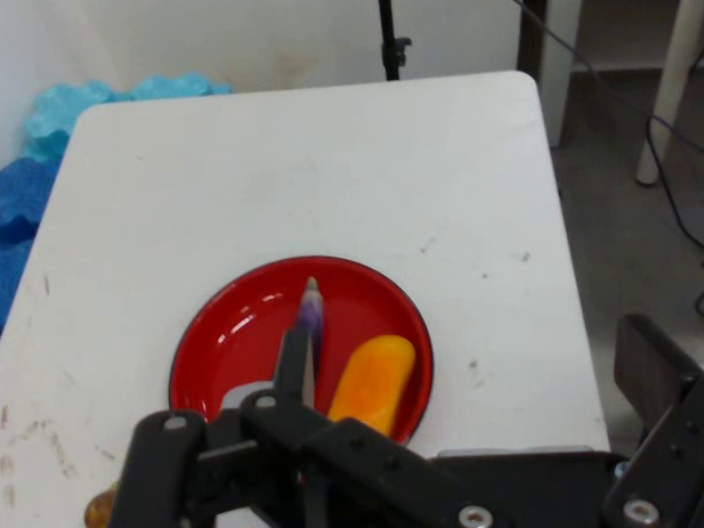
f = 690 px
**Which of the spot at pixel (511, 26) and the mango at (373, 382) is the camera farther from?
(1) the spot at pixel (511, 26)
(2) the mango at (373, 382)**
(1) the spot at pixel (511, 26)

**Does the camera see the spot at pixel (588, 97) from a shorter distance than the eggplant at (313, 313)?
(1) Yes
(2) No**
(2) No

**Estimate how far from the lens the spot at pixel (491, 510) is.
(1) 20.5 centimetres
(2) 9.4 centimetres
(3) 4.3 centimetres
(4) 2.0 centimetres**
(2) 9.4 centimetres

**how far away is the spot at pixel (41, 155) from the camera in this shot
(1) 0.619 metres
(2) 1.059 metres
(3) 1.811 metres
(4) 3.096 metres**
(2) 1.059 metres

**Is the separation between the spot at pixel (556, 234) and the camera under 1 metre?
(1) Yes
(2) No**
(1) Yes

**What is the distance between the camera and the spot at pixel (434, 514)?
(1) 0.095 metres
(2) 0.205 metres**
(1) 0.095 metres

